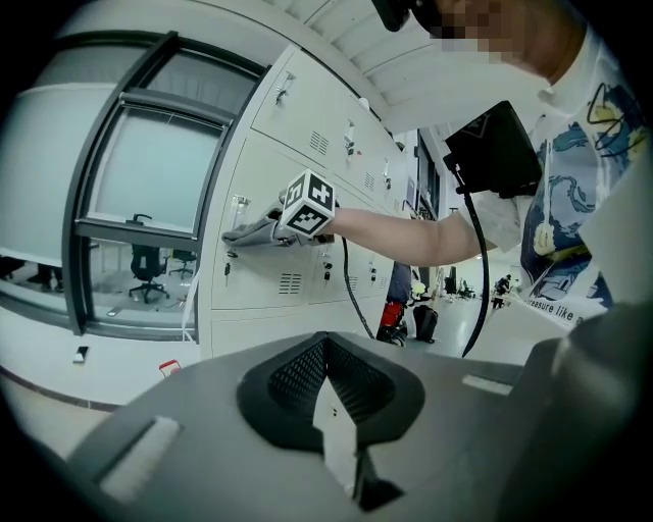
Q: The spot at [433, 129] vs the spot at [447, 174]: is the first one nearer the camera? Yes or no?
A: yes
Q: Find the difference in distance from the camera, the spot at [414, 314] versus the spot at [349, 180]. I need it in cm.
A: 115.8
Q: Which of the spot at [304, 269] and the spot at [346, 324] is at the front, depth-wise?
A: spot at [304, 269]
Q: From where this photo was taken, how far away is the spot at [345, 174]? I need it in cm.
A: 51.1
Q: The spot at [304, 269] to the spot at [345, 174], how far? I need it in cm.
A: 36.4
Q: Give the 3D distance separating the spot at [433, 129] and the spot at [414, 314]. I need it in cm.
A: 452.7
